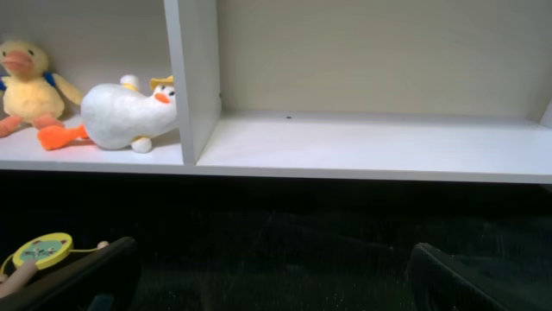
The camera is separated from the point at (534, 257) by 319 mm.
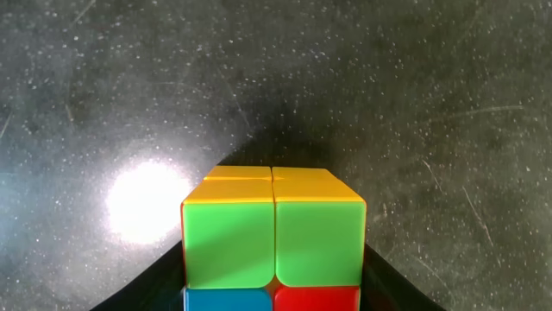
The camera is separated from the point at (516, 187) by 134 mm.
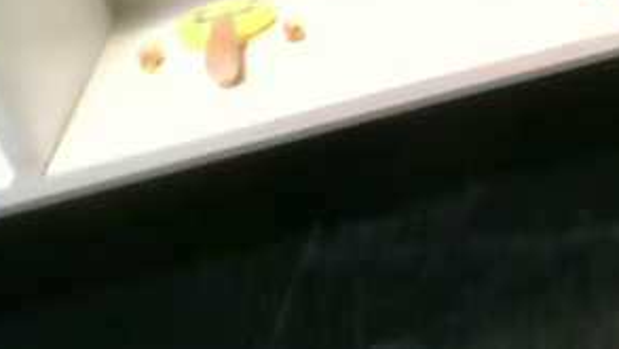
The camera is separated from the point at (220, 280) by 355 mm.
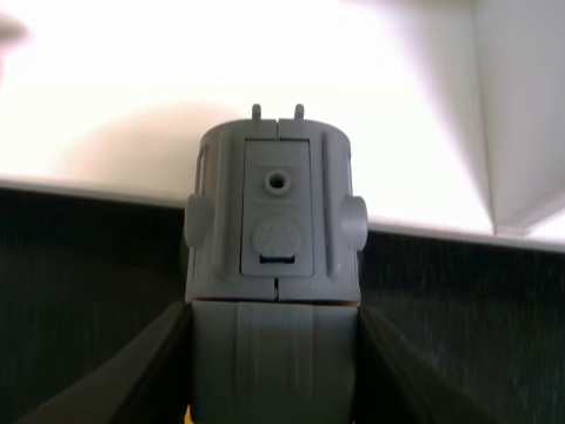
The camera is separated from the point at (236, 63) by 214 mm.
